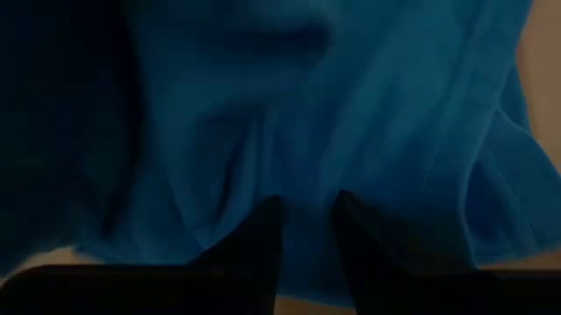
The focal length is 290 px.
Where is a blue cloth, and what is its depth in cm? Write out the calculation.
Position in the image: (318, 96)
Edge pixels: (142, 152), (543, 152)
Span in pixels = 543 − 142 = 401 px
True span ≈ 14.6 cm
Depth = focal length × true span ÷ span in pixels = 290 × 14.6 ÷ 401 = 10.6 cm
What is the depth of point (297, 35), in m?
0.112
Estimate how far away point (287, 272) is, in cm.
9.9
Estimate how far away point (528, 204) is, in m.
0.092
